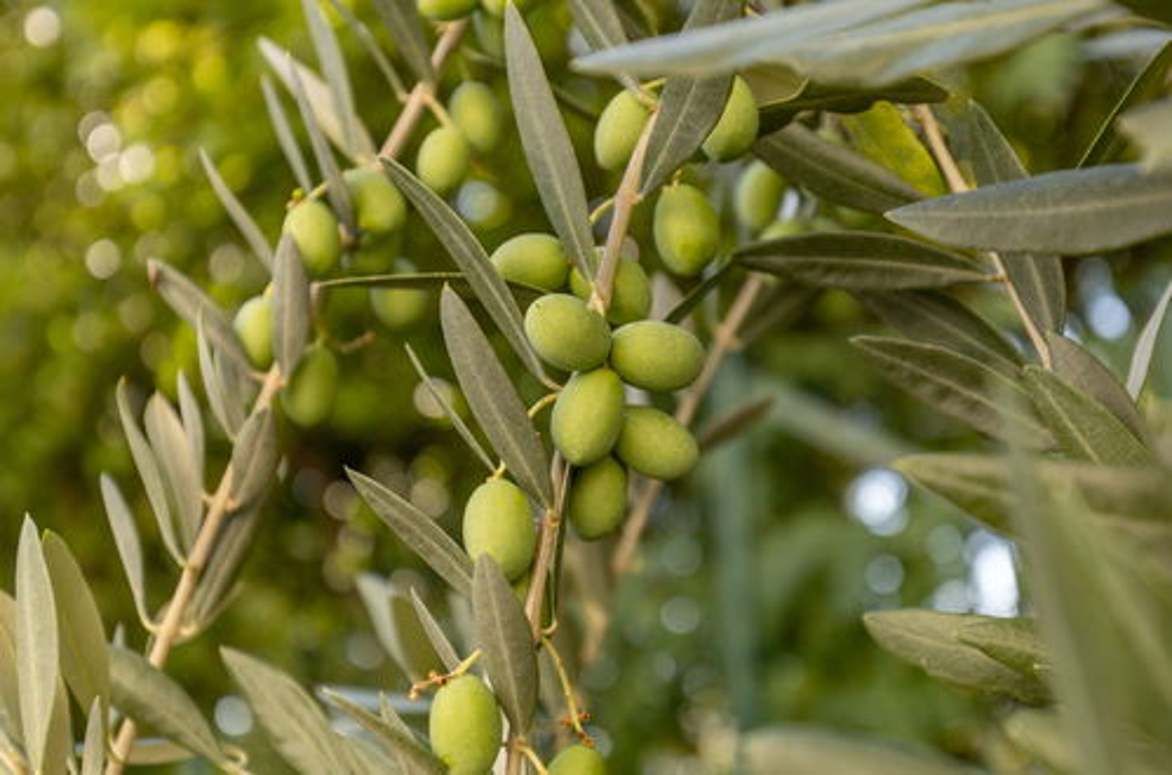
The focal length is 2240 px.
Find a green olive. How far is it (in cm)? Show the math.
Location: (588, 416)
Edge pixels: (571, 463), (602, 369)
Size in pixels = sqrt((602 - 571)^2 + (463 - 369)^2) = 99 px
Real size ≈ 2.0 cm
Depth = focal length * real size / size in pixels = 2240 * 2.0 / 99 = 45.3 cm
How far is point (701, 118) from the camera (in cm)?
47.0
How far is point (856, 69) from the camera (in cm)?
36.9
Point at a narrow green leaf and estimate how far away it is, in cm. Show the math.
Location: (860, 261)
Edge pixels: (736, 254), (987, 271)
Size in pixels = sqrt((987 - 736)^2 + (271 - 254)^2) = 252 px
Real size ≈ 5.9 cm
Depth = focal length * real size / size in pixels = 2240 * 5.9 / 252 = 52.4 cm
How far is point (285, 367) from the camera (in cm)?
57.3
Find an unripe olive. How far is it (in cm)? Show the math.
Location: (501, 527)
Edge pixels: (487, 482), (515, 576)
Size in pixels = sqrt((515 - 487)^2 + (576 - 482)^2) = 98 px
Real size ≈ 2.0 cm
Depth = focal length * real size / size in pixels = 2240 * 2.0 / 98 = 45.7 cm
